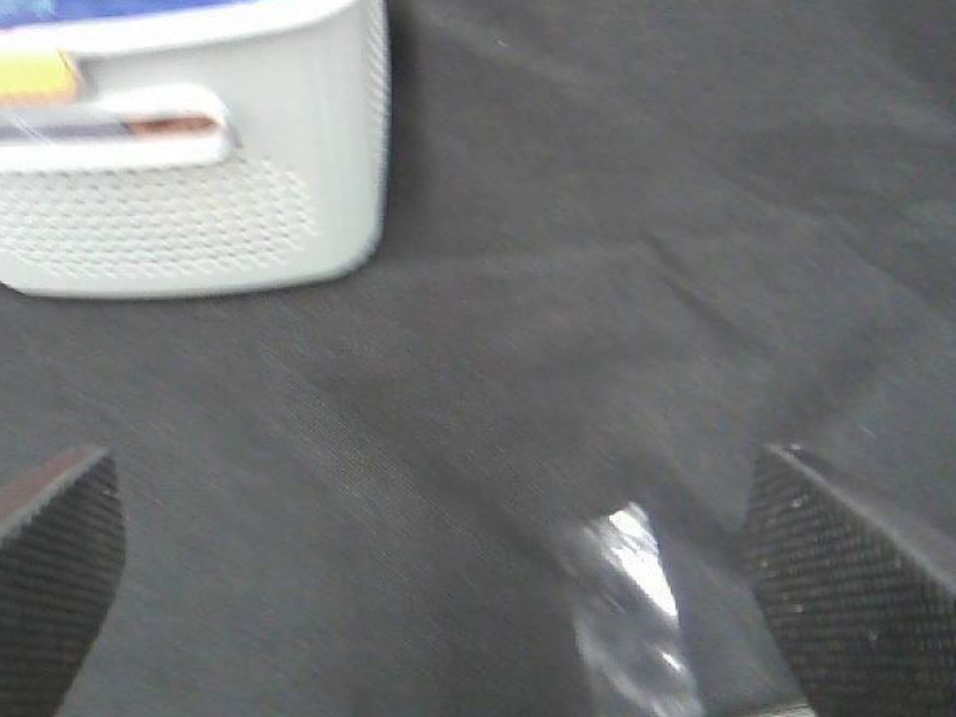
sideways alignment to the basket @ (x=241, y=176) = Left by 87 millimetres
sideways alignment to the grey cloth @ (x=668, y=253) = Right by 142 millimetres
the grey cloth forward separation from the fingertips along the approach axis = 346 millimetres
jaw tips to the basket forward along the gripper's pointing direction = 266 millimetres
